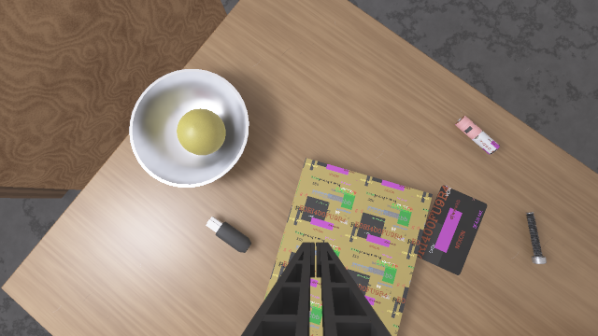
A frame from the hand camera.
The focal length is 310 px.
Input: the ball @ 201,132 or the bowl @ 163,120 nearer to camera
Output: ball
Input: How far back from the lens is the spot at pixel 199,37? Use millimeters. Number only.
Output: 729
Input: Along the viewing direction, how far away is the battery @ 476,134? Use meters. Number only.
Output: 0.343
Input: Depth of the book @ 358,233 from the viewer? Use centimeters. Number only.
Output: 33.5
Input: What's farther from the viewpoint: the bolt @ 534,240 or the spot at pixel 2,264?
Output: spot at pixel 2,264
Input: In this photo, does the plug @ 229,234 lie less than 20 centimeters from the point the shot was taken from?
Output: No
